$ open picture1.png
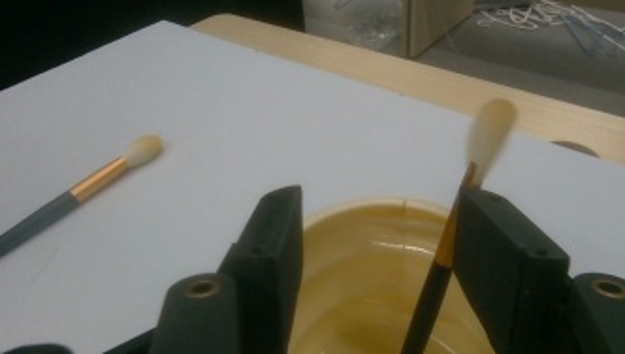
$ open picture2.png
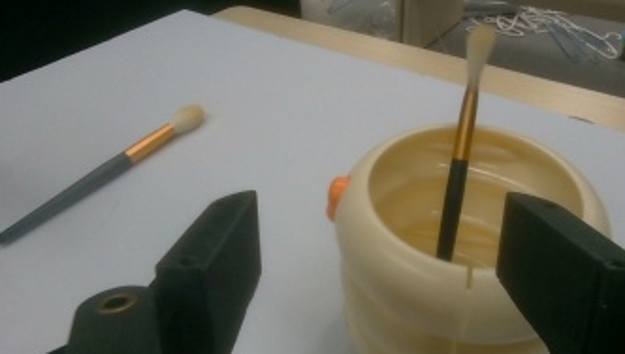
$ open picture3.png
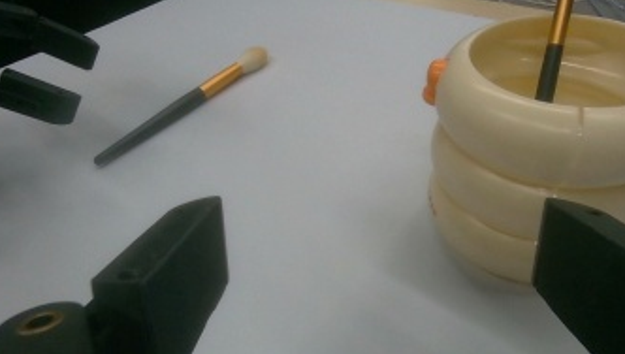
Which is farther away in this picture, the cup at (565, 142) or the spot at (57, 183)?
spot at (57, 183)

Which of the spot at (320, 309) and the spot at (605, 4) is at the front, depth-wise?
spot at (320, 309)

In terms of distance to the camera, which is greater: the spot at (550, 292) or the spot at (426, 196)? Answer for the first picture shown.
spot at (426, 196)

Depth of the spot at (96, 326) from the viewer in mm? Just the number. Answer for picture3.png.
67

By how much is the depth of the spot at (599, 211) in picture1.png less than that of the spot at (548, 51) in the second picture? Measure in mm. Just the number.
1662

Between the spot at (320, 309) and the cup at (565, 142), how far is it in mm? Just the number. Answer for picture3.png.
135

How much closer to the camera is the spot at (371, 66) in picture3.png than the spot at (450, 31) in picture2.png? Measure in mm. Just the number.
1720

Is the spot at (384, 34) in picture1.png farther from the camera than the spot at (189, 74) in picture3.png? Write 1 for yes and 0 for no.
1

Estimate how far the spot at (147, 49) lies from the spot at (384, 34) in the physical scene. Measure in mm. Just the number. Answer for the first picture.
1685

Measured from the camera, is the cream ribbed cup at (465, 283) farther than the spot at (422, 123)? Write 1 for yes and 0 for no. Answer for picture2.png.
0

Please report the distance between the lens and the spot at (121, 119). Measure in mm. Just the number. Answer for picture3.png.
366

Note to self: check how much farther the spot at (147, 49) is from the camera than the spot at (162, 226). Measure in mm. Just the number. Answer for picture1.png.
229

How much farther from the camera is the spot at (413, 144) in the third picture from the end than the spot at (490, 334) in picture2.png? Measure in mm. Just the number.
205

